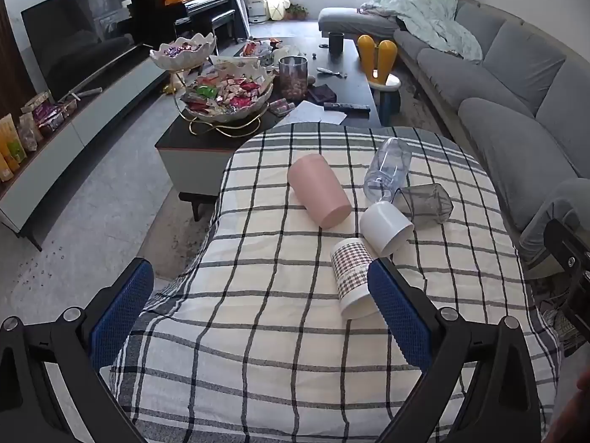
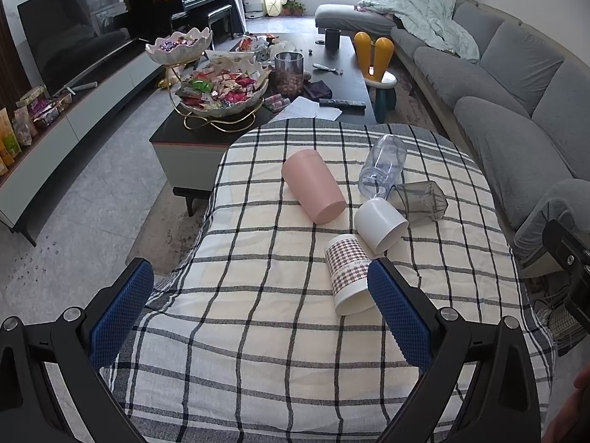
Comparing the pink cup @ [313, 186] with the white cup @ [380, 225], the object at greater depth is the pink cup.
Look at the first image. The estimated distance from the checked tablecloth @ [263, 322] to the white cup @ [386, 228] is 0.210 m.
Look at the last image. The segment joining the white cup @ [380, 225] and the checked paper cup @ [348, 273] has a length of 0.091 m.
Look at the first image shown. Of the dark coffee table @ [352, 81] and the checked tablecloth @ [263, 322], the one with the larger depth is the dark coffee table.
